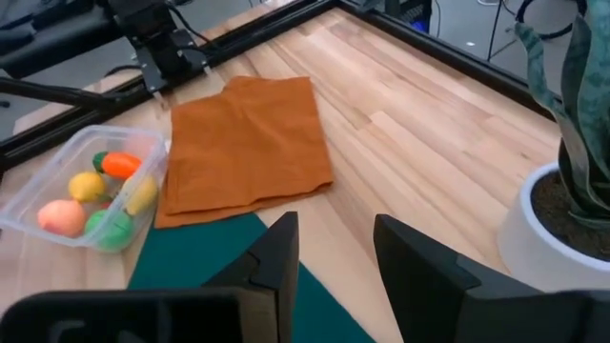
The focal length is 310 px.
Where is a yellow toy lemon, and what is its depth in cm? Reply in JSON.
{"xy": [88, 185], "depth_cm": 42.4}
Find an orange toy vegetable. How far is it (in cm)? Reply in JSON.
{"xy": [117, 165], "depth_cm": 44.2}
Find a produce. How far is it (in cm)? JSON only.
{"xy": [62, 217], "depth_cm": 38.4}
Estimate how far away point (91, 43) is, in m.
0.806
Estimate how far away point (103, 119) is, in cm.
58.5
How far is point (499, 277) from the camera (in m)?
0.064
